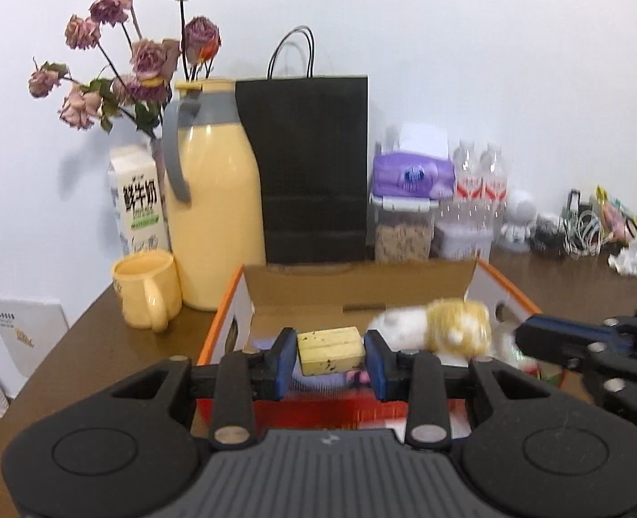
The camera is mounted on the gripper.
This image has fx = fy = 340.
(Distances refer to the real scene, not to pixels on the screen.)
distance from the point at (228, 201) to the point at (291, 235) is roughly 0.18 m
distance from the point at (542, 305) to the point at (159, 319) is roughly 0.55 m
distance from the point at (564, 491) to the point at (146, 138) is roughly 0.76 m
